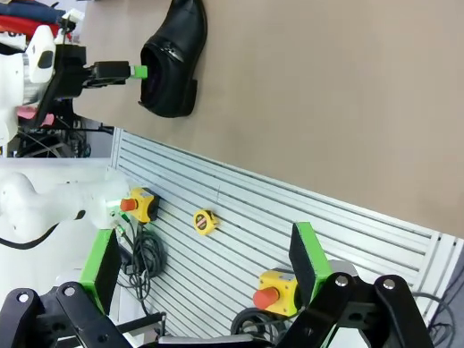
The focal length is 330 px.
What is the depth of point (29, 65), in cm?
45.0
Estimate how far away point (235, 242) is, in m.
0.72
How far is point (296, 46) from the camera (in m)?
0.46
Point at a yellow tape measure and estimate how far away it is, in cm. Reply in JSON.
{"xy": [206, 222], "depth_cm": 76.6}
